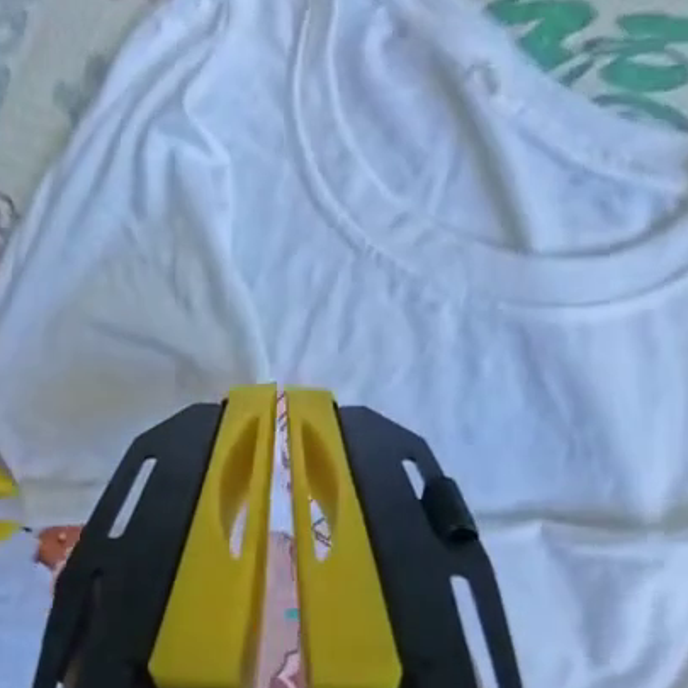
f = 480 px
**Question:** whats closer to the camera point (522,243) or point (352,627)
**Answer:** point (352,627)

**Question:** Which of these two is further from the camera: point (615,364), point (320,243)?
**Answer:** point (320,243)

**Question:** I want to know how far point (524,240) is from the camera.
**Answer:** 162mm

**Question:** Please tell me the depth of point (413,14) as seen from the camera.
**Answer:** 171mm

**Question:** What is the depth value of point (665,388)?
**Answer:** 149mm

